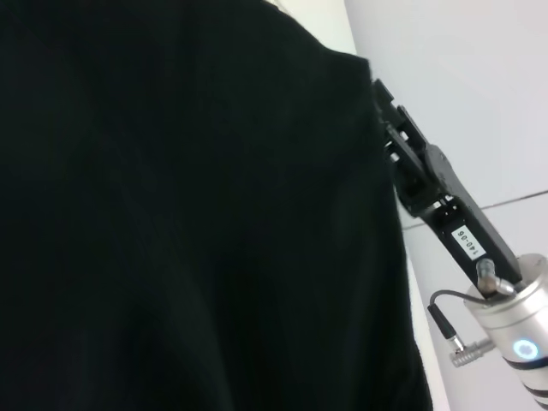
Along the camera's viewing axis, pixel (472, 45) is 66 cm out.
Pixel (481, 68) has a depth from the camera of 65 cm.
Pixel (531, 158) is at a depth of 63 cm.
The depth of pixel (437, 66) is 67 cm.
In this image, the depth of pixel (405, 18) is roughly 69 cm.
In this image, the depth of pixel (456, 300) is roughly 66 cm.
Taking depth into account, pixel (437, 66) and pixel (472, 45) are 5 cm apart.
